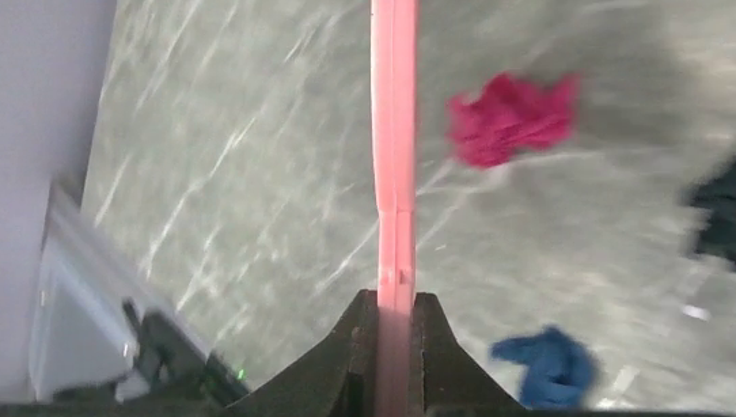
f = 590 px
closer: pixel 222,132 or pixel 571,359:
Pixel 571,359.
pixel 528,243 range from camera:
31cm.
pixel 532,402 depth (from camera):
31cm.
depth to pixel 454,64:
33cm.
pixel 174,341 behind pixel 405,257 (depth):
39cm.
